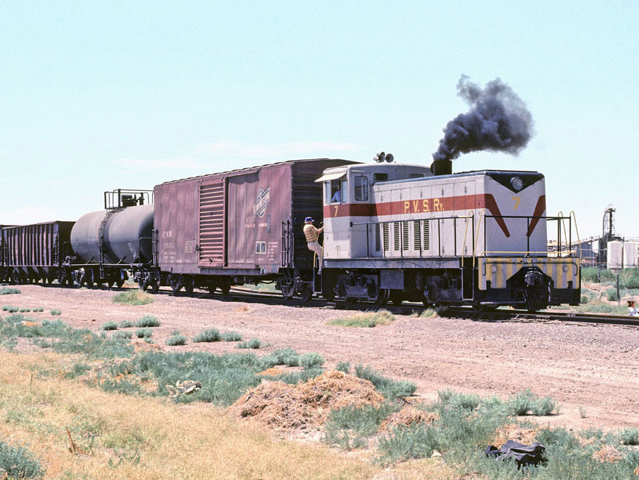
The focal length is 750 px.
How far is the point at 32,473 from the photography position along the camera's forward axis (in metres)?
6.20

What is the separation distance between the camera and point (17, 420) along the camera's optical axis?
327 inches

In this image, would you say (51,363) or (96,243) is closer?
(51,363)

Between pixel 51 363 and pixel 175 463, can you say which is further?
pixel 51 363

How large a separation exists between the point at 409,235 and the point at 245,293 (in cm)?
1287

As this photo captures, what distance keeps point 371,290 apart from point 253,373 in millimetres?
10390

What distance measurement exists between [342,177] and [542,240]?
586 cm

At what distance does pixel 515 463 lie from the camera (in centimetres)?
669

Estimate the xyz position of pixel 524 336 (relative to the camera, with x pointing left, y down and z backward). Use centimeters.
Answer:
(-426, 200, -1579)

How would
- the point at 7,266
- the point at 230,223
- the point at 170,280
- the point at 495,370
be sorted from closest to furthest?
the point at 495,370, the point at 230,223, the point at 170,280, the point at 7,266

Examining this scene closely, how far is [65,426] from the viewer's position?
7.97m

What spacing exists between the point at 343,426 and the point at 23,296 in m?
28.6

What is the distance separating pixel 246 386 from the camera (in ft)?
35.2

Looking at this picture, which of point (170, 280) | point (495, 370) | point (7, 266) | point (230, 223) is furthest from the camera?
point (7, 266)

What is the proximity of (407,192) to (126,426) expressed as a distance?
525 inches

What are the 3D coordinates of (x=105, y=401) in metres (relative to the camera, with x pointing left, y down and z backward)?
(2.74, 2.07, -9.66)

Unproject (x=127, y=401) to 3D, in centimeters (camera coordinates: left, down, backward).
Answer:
(248, 209, -972)

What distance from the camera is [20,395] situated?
32.1 ft

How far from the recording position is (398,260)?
20158 mm

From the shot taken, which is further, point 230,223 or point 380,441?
point 230,223

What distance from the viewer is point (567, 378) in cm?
1149

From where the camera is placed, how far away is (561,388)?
35.2 feet

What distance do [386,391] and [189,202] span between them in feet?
67.9
